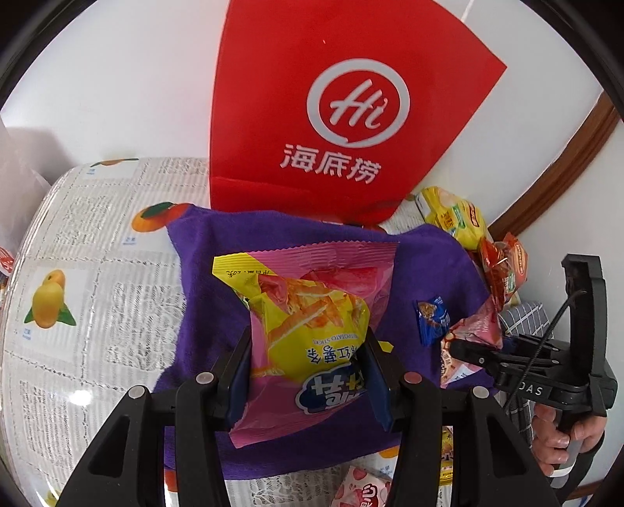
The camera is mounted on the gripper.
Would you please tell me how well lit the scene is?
Brightly and fairly evenly lit
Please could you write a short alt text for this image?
A black gripper grasps a colourful snack bag over a purple cloth.
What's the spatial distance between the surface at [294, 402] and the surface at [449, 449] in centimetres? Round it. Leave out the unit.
19
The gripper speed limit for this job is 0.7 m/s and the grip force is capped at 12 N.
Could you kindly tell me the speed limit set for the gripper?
The gripper speed limit is 0.7 m/s.
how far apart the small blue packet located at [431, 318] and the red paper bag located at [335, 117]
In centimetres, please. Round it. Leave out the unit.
23
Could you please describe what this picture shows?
A black two-fingered gripper holds a pink and yellow snack bag above a purple cloth, with a red bag, other small packets and a hand holding a black device around it.
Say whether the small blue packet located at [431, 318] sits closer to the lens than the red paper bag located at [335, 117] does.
no
